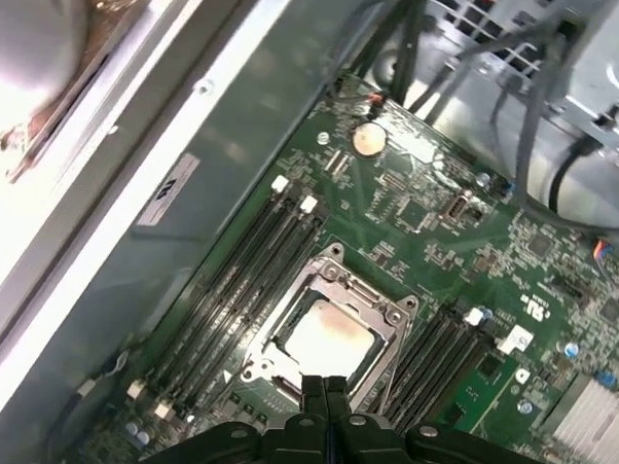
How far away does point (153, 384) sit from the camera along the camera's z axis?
0.795 ft

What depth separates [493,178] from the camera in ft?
0.825

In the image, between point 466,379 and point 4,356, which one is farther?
point 466,379

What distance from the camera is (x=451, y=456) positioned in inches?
3.94

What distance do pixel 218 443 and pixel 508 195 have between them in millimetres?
223

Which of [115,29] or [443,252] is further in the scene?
[115,29]

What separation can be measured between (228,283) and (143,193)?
0.150 m

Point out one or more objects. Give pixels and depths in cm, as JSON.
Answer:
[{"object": "cpu", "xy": [325, 336], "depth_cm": 24.1}]

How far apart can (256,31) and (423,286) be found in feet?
0.616

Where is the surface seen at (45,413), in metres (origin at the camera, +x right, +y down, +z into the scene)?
(-0.118, 0.081, 0.177)

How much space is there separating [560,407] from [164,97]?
27.3 centimetres

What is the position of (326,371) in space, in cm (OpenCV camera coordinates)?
(1.0, 8.3, 24.2)

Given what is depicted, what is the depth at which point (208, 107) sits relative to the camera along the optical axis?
10.4 centimetres

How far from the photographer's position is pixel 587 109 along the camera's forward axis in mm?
171

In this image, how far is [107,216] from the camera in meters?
0.103

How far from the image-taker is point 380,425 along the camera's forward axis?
0.112 m

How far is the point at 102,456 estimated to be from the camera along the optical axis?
248 millimetres

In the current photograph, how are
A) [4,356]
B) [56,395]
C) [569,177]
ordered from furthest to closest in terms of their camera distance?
[569,177]
[56,395]
[4,356]
